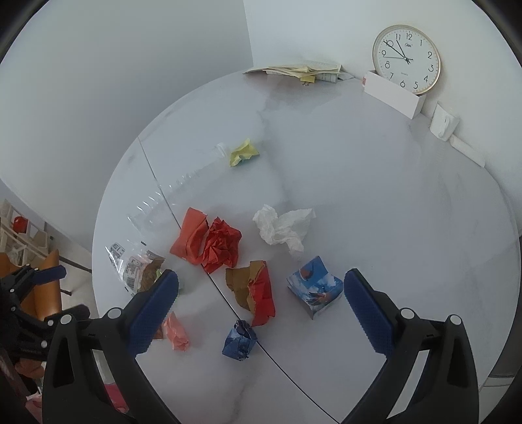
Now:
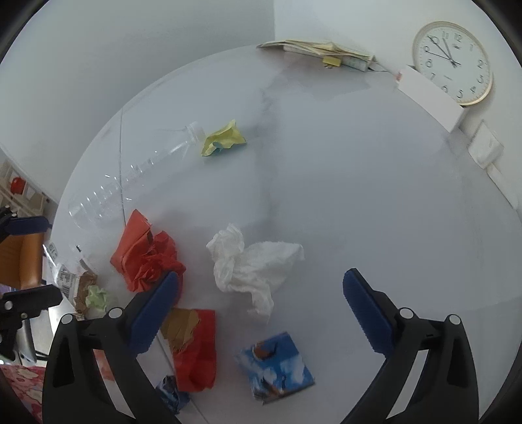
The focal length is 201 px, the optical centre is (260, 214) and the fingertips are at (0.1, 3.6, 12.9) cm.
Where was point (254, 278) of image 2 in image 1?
[289, 231]
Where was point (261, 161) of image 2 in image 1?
[273, 165]
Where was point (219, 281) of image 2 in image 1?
[267, 238]
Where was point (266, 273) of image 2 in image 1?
[295, 228]
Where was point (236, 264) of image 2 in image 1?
[275, 227]
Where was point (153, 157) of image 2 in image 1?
[190, 172]
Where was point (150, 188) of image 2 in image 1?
[195, 193]
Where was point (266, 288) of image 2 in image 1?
[297, 236]
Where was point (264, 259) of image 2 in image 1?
[292, 219]
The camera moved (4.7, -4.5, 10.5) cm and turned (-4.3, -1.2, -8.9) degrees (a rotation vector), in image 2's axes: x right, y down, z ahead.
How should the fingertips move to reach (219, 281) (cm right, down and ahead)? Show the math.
Match in image 1: (267, 238)
Lens distortion: too large to triangulate
Depth by eye ~ 16.4 cm
Right of the camera ~ -3.6 cm
Down from the camera ~ 5.8 cm
From the fingertips = (right, down, depth) - fingertips = (-3.6, 5.8, 16.4) - (0.1, 3.6, 12.9) = (-3.7, 2.2, 3.5) cm
Would the fingertips close on that exact spot? no
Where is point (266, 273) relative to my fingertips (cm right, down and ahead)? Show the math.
Match in image 1: (295, 228)
Lens distortion: small
Without the rotation = (295, 228) rotated by (4.3, 1.2, 8.9) degrees = (298, 219)
Parallax in y = 219 - 273 = -54 px
Pixels from centre = 219 - 214 = 5 px
Depth = (focal length * move down - pixels from centre * move ahead) / parallax = (201 * (-4.5) - 5 * 10.5) / (-54) = (-904.5 - 52.5) / (-54) = -957 / (-54) = 17.7 cm
Right of the camera = (x - centre x) * depth / focal length = (266 - 260) * 17.7 / 201 = 0.5 cm
Down from the camera = (y - centre y) * depth / focal length = (273 - 214) * 17.7 / 201 = 5.2 cm
From the fingertips = (right, down, depth) - fingertips = (0.5, 5.2, 17.7) - (0.1, 3.6, 12.9) = (0.4, 1.6, 4.8) cm
Would the fingertips close on that exact spot? no
